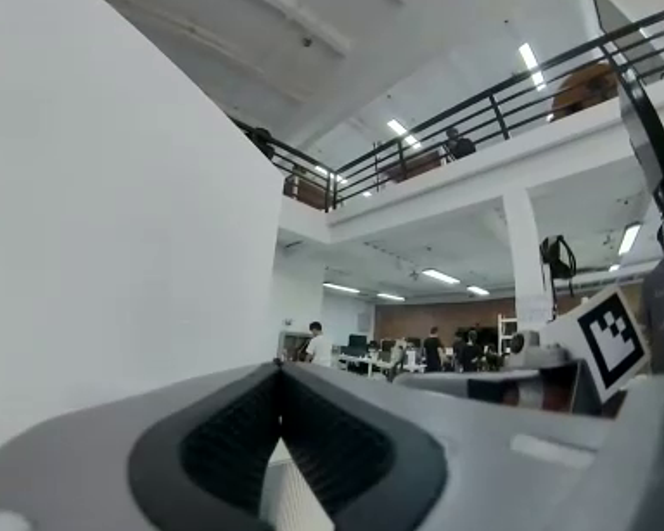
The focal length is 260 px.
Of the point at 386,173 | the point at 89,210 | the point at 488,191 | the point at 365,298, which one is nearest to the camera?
the point at 89,210

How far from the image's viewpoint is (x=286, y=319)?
441.5 cm

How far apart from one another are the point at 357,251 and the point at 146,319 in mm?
3788

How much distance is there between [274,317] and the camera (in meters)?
4.25

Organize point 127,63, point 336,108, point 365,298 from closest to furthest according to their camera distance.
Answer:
point 127,63, point 336,108, point 365,298

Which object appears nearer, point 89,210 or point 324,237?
point 89,210

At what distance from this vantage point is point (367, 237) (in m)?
3.50

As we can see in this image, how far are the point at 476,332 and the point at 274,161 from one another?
5.57 meters

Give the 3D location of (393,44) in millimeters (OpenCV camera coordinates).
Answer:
(1208, -3680, 3592)

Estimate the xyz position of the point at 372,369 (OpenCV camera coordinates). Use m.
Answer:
(1.001, 2.452, 6.129)

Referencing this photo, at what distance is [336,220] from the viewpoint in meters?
3.66

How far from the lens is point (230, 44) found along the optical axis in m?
3.65

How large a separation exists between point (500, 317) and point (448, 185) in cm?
460.9

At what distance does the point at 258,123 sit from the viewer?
5668 millimetres

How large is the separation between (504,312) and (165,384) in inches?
266.46

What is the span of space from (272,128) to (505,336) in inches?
291.90

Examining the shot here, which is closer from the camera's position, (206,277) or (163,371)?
(163,371)

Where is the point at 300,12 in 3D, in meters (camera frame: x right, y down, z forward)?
(-0.338, -4.245, 3.259)

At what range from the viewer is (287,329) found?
441.4 cm

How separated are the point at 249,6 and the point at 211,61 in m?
1.41

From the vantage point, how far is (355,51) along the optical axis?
409.7cm

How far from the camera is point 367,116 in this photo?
216.96 inches

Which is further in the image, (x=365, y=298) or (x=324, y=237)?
(x=365, y=298)
